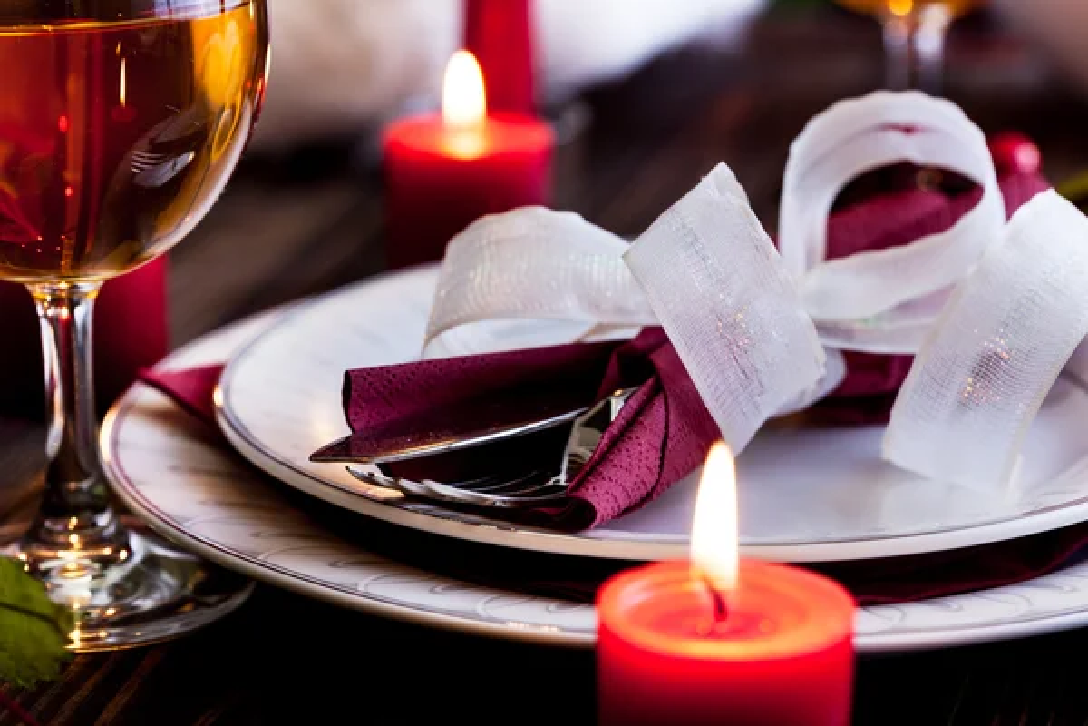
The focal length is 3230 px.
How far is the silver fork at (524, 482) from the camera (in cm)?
90.0
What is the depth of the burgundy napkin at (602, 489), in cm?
92.6
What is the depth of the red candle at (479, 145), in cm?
127.6
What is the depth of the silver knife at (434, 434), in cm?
90.6
